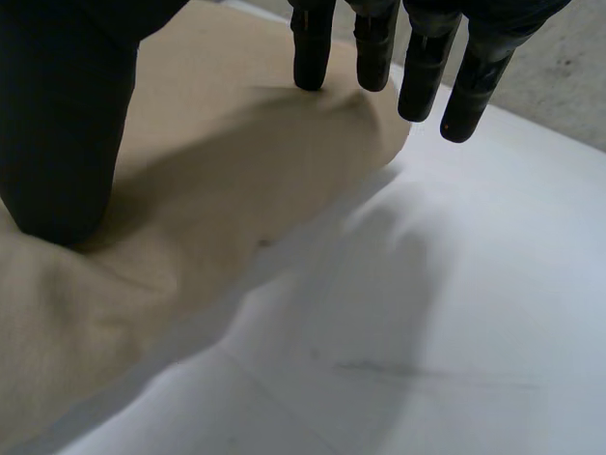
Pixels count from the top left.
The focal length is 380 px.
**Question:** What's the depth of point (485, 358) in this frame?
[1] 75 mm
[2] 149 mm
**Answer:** 2

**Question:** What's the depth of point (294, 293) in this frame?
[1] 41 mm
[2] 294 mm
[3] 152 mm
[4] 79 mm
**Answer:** 3

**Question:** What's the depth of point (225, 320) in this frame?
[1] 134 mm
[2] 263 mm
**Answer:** 1

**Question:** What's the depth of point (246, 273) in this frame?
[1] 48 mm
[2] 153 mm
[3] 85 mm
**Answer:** 2

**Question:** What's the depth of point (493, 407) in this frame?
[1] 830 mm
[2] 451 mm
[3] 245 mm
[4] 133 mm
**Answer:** 4

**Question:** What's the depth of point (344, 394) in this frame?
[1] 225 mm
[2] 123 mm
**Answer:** 2

